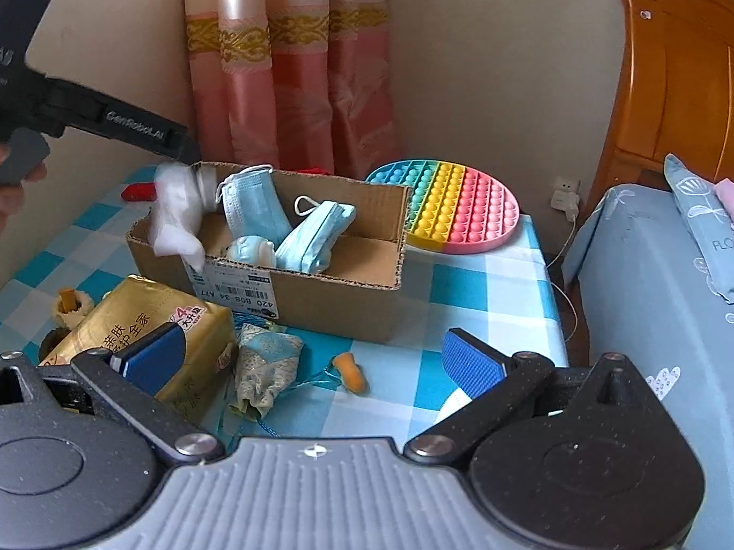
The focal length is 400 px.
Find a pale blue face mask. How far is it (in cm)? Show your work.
Pixel: (252, 208)
Opposite edges: (226, 218), (279, 201)
Apparent span = sqrt((279 - 226)^2 + (218 - 201)^2) = 56 px
Real span ≈ 5.2 cm
Distance = focal length * real span / apparent span = 400 * 5.2 / 56 = 37.1 cm
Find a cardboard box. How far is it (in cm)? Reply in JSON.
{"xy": [351, 300], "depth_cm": 28.4}
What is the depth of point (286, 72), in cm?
60.9
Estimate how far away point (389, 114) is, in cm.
106.6
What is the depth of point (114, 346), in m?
0.226
